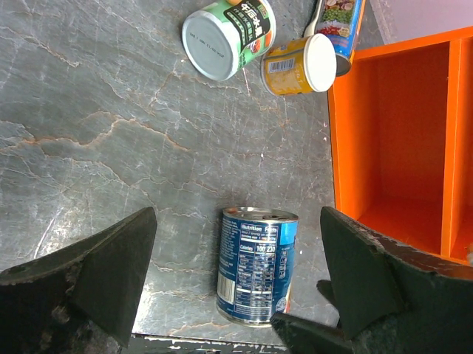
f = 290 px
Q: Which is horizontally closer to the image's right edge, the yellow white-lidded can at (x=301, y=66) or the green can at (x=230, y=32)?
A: The yellow white-lidded can
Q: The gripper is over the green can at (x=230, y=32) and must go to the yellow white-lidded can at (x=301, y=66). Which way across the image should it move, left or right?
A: Right
